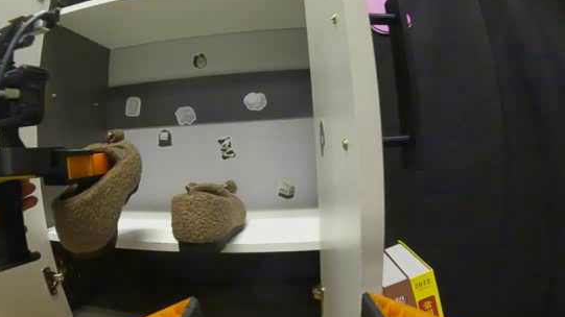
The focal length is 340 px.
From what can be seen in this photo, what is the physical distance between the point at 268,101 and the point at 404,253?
1.539ft

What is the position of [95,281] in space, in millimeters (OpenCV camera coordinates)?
(-417, 320, 617)

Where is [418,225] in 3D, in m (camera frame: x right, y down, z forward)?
(0.369, 0.210, 0.836)

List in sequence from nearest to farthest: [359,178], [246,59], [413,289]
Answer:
[359,178], [413,289], [246,59]

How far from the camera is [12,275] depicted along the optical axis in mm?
362

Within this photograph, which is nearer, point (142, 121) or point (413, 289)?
point (413, 289)

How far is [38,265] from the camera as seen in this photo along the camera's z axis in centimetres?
43.2

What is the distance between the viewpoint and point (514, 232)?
0.752 metres

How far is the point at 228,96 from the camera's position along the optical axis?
0.745 meters

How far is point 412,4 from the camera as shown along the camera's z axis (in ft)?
2.710

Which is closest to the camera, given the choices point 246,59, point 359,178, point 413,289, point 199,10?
point 359,178

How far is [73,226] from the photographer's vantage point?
0.327m

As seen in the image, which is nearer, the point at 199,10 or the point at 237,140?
the point at 199,10

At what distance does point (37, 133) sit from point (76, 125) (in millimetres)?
144

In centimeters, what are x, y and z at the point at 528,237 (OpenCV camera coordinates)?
(67.3, 25.3, 70.1)

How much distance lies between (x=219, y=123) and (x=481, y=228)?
78.8 cm

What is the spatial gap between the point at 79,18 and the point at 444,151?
93.5 centimetres

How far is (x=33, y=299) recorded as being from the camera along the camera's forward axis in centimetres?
39.7

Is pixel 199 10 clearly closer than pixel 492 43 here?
Yes

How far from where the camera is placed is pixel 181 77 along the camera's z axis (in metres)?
0.744

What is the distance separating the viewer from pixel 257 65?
2.430ft

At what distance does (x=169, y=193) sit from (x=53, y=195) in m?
0.293

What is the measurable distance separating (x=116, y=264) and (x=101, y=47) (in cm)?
61.5
